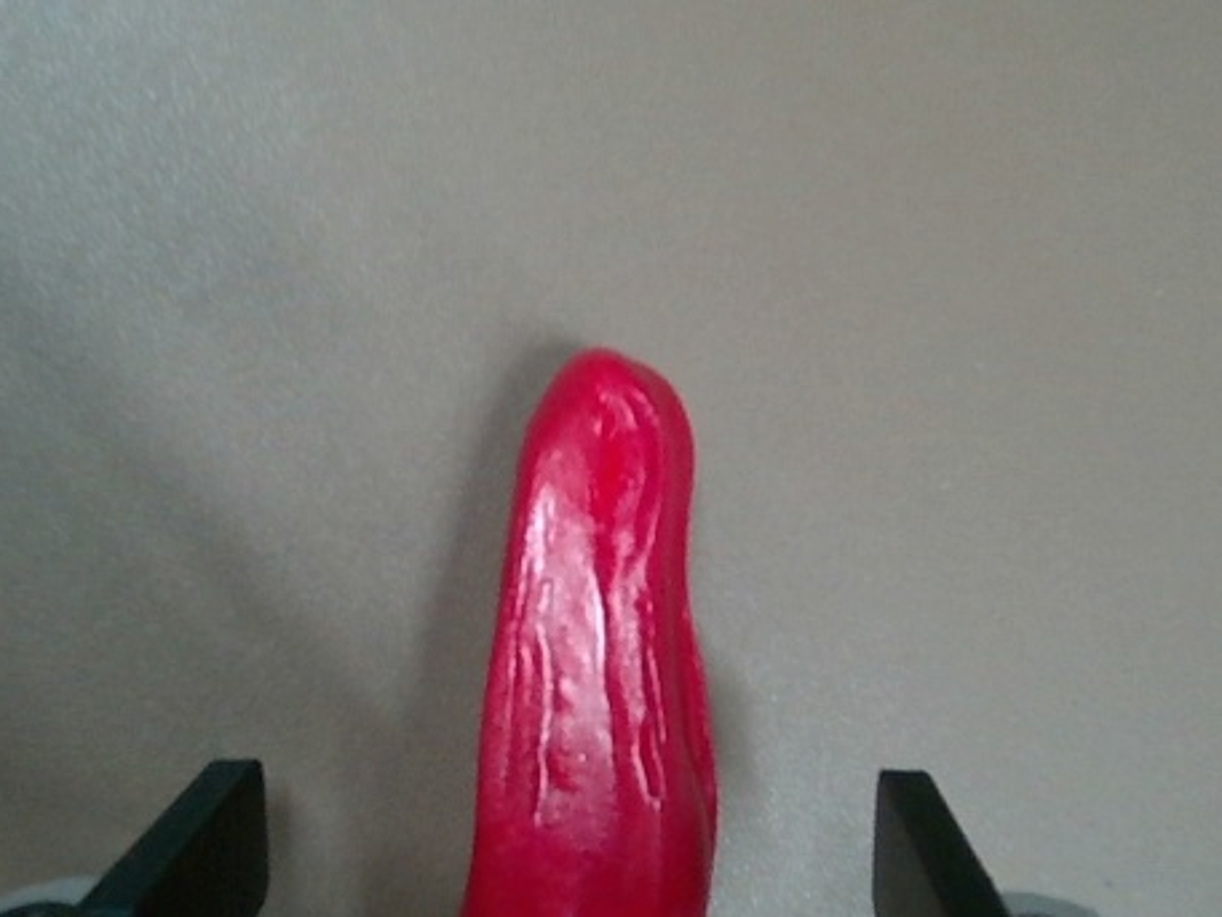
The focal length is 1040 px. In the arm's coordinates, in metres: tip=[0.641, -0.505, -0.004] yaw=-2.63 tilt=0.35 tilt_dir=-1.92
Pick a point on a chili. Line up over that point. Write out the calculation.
Chili: at (605, 672)
Going straight down, the gripper lands at: (571, 831)
Offset right in the image ≈ 0.000 m
Offset up in the image ≈ 0.026 m
Image right, in the arm's axes = (cos(yaw), sin(yaw)) = (cos(-2.63), sin(-2.63)) = (-0.872, -0.490)
Image up, in the arm's axes = (-sin(yaw), cos(yaw)) = (0.490, -0.872)
Move = offset right × image right + offset up × image up = 0.000 × (-0.872, -0.490) + 0.026 × (0.490, -0.872) = (0.013, -0.023) m
New position = tip + move = (0.641, -0.505) + (0.013, -0.023) = (0.654, -0.528) m
Length of the move = √(0.013² + (-0.023)²) = 0.026 m
Lined up before the move (within 0.02 m)? 0.026 ≥ 0.02, so no
